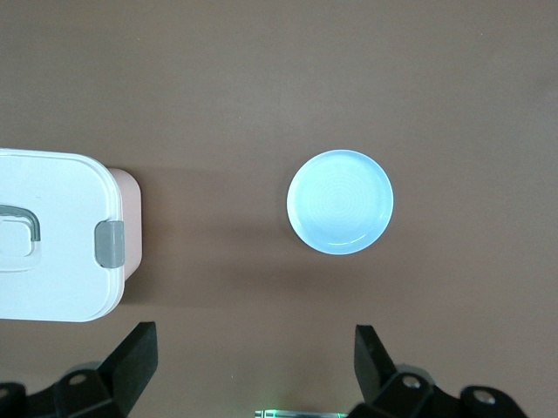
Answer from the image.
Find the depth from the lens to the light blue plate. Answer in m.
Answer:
approximately 0.598 meters
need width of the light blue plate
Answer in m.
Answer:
approximately 0.185 meters
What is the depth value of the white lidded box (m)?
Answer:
approximately 0.456 meters
